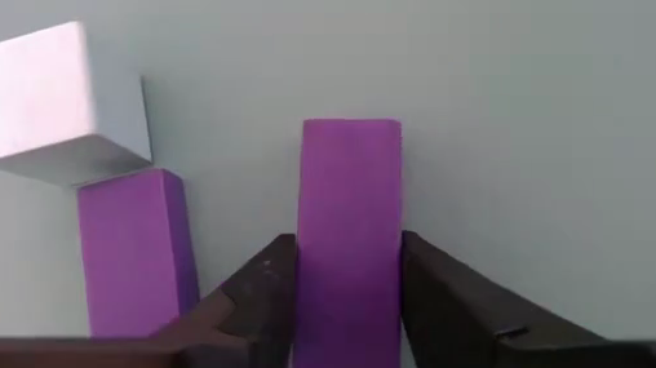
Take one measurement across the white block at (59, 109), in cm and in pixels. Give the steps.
True size ≈ 3.9 cm
Endpoints: (48, 29), (70, 184)
Size in the image = √((70 − 48)² + (184 − 29)²) = 157 px
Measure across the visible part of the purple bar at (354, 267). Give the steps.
True size ≈ 2.2 cm
Endpoints: (298, 267), (397, 268)
Size in the image = √((397 − 298)² + (268 − 267)²) = 99 px
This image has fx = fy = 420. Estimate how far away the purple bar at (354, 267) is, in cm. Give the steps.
Distance = focal length × true size ÷ size in the image = 420 × 2.2 ÷ 99 = 9.3 cm
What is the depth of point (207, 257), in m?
0.105
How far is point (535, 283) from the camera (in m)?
0.095
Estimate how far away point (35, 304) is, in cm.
10.9
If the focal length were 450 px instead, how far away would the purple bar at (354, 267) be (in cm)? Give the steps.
Distance = focal length × true size ÷ size in the image = 450 × 2.2 ÷ 99 = 10.0 cm
